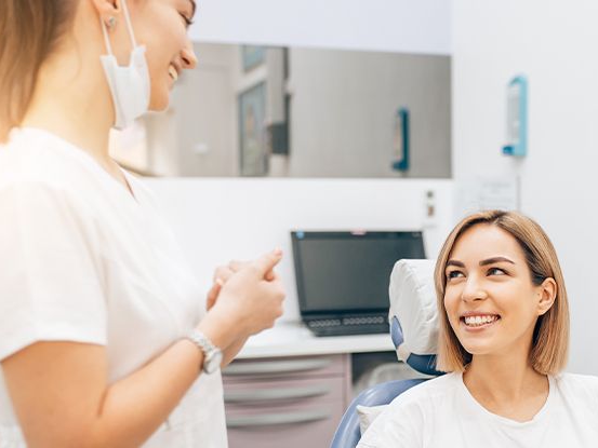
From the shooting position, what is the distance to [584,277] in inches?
82.1

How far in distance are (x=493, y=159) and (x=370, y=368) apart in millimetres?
1001

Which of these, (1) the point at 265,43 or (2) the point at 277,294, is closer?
(2) the point at 277,294

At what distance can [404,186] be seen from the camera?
9.53 feet

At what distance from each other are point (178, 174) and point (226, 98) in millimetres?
383

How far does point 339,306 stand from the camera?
2.64m

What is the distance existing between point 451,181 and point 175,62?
2.16m

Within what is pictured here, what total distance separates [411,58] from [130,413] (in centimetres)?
249

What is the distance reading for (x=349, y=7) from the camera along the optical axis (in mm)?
2849

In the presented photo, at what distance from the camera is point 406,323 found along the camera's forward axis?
159cm

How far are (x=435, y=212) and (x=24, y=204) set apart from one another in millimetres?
2385

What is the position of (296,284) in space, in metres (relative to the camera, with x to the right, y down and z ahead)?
(-0.01, 0.25, 2.67)

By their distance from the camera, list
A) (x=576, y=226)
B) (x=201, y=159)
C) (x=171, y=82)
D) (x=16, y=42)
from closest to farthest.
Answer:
(x=16, y=42) < (x=171, y=82) < (x=576, y=226) < (x=201, y=159)

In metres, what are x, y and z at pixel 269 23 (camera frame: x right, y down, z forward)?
(-0.13, -0.87, 2.76)

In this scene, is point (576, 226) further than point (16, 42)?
Yes

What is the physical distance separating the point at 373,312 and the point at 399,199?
0.57 m

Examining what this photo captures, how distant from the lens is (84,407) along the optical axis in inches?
28.1

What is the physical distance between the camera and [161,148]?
2.66 meters

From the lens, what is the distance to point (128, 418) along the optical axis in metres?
0.74

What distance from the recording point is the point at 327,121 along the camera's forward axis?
9.30 ft

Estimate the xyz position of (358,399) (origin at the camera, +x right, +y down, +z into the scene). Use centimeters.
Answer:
(14, 43, 155)

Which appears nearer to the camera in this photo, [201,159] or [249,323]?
[249,323]

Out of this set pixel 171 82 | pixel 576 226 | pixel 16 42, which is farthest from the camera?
pixel 576 226
